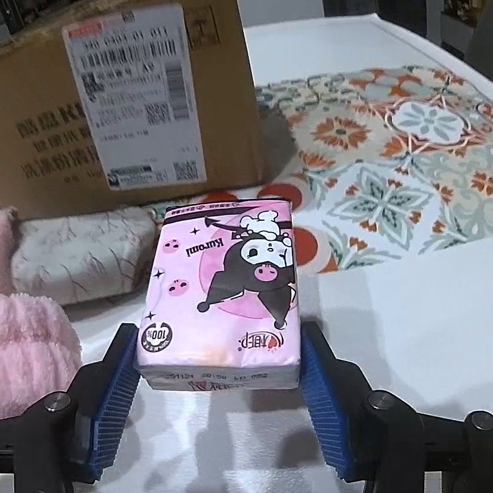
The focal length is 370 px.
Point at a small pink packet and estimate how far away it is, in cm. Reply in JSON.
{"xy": [219, 324], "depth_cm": 10.3}
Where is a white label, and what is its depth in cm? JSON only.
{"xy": [131, 68], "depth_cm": 20.0}
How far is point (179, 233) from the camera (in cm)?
13.3
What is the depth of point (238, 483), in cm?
13.2
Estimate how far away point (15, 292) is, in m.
0.198
